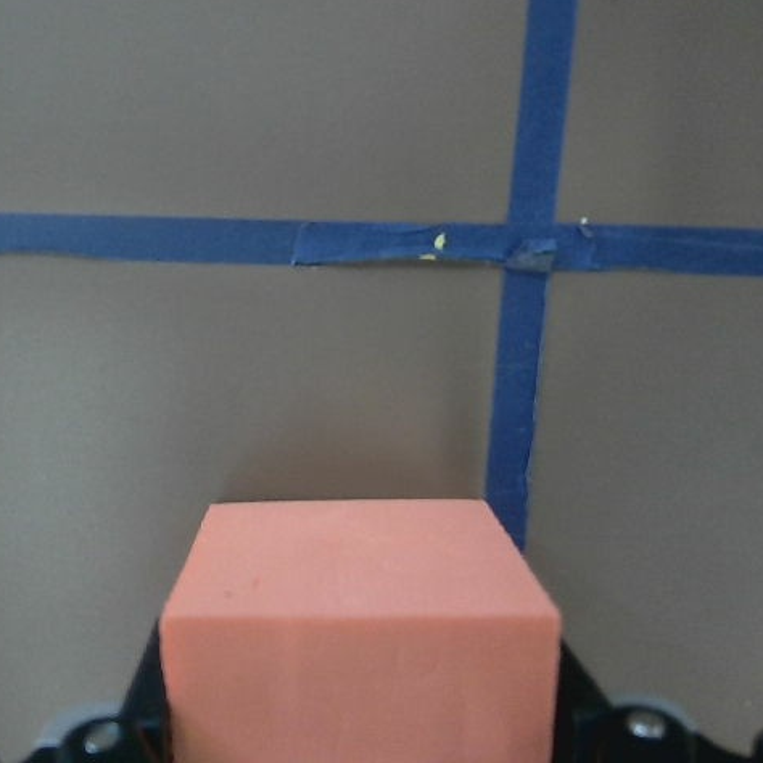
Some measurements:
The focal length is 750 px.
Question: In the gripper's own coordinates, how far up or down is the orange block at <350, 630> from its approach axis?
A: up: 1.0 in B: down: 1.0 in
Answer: A: up: 1.0 in

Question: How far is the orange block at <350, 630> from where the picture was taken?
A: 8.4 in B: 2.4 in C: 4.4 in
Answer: C: 4.4 in

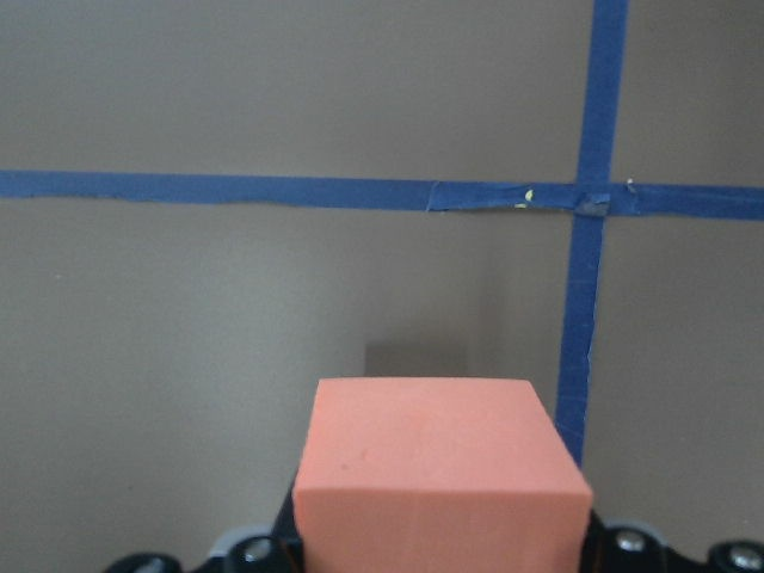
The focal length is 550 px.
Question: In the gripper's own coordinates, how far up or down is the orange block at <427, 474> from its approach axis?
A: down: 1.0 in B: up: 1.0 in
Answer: B: up: 1.0 in

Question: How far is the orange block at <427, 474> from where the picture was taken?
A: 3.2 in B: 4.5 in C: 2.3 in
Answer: B: 4.5 in

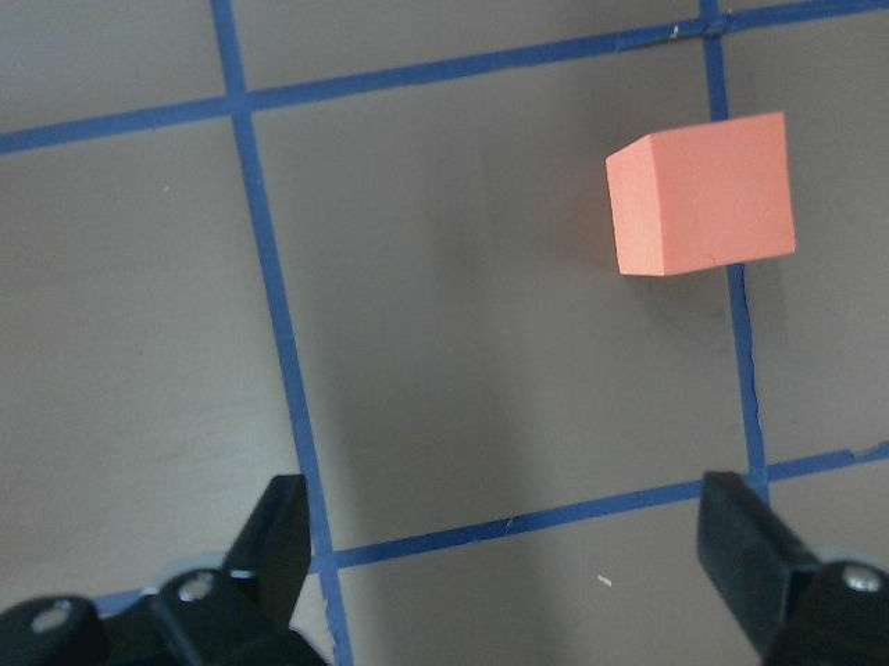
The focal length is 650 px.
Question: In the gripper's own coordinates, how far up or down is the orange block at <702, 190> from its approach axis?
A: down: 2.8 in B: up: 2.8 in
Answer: B: up: 2.8 in

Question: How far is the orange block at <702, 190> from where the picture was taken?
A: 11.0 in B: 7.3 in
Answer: A: 11.0 in

